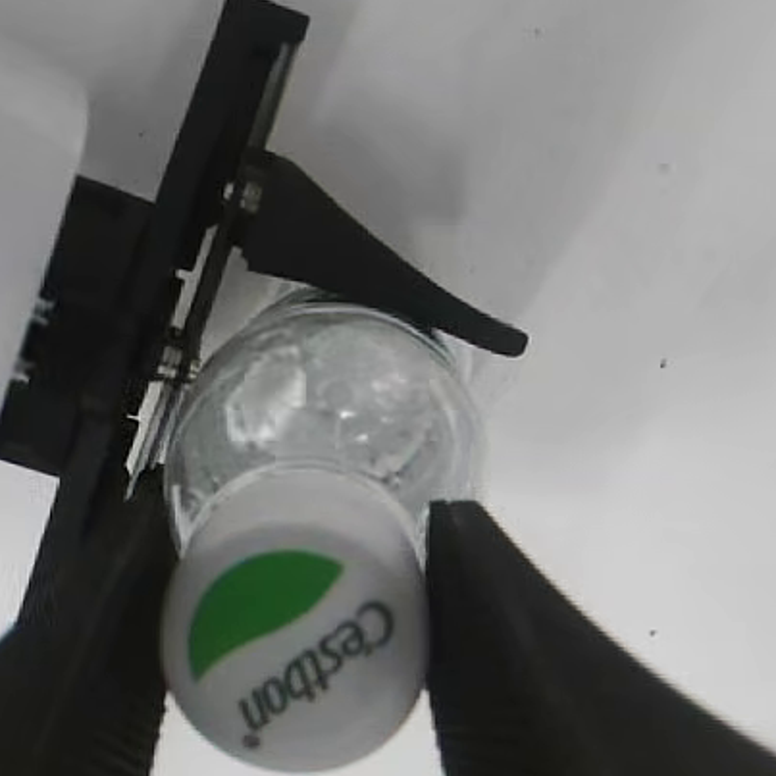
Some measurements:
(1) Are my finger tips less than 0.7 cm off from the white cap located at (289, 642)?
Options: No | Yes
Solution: No
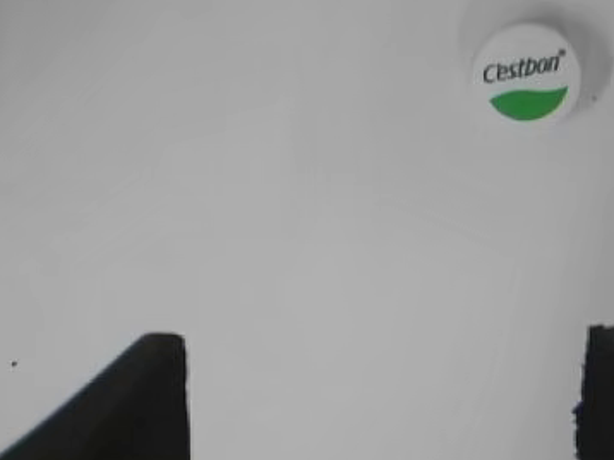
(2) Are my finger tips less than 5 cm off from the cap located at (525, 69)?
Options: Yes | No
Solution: No
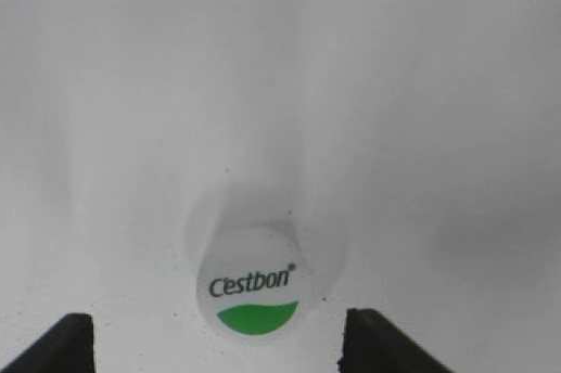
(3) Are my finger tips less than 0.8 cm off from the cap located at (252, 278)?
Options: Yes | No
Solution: No
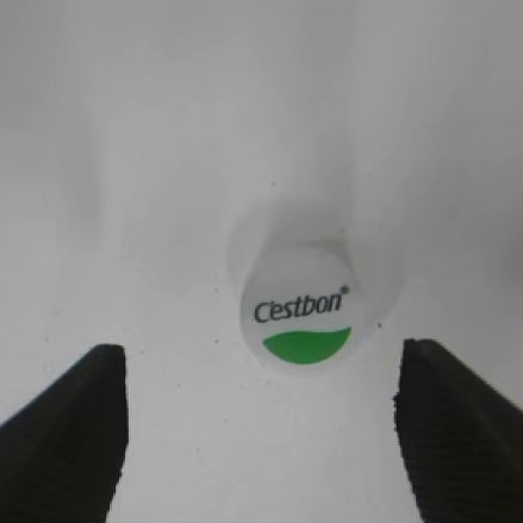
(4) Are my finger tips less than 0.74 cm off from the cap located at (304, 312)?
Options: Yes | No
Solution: No
